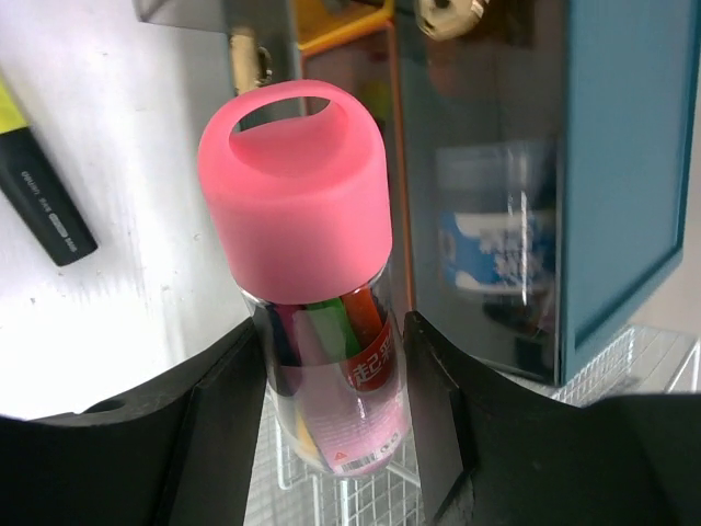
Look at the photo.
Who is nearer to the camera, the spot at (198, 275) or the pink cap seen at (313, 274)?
The pink cap seen at (313, 274).

